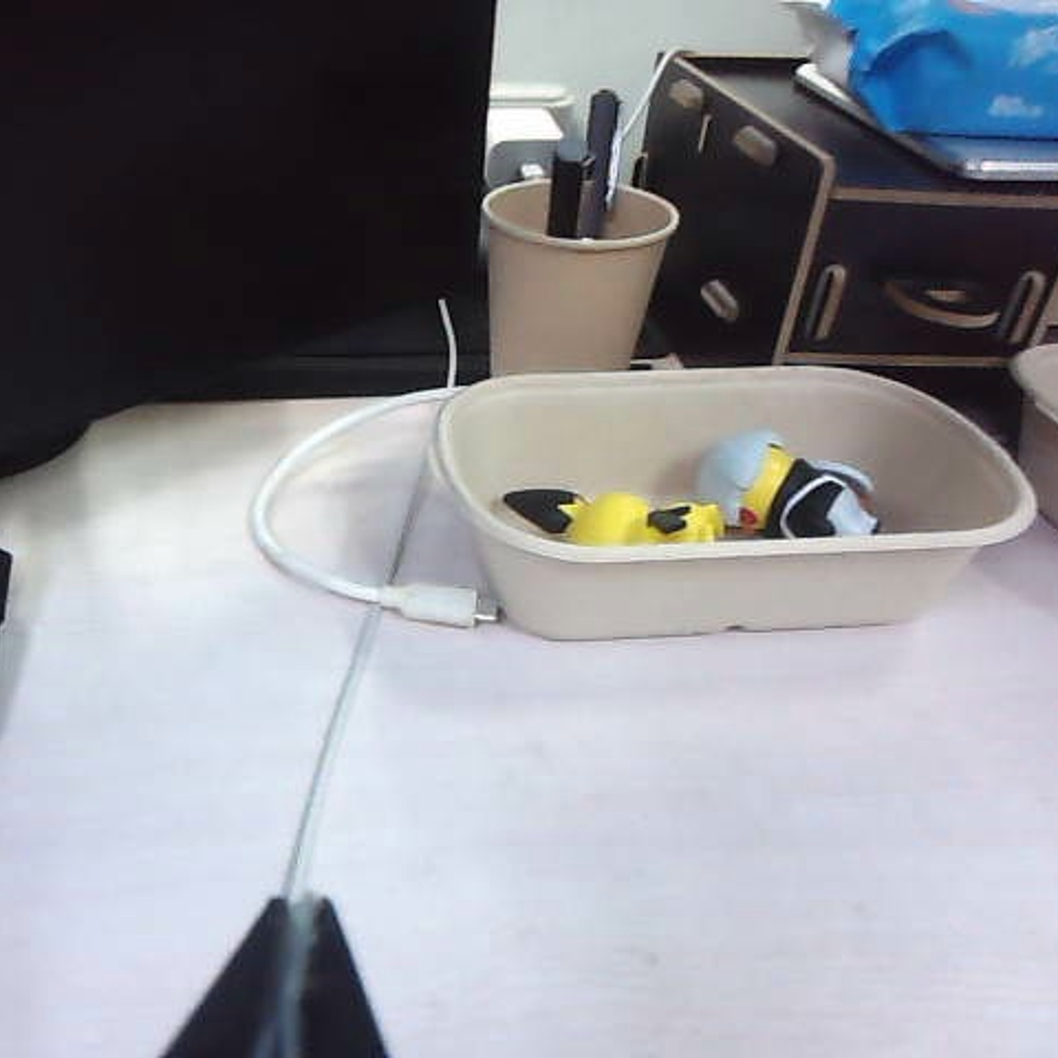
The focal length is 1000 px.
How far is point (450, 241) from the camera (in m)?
0.408
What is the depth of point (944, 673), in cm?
31.7
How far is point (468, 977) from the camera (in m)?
0.230
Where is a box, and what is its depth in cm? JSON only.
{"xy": [591, 435], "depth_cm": 38.5}
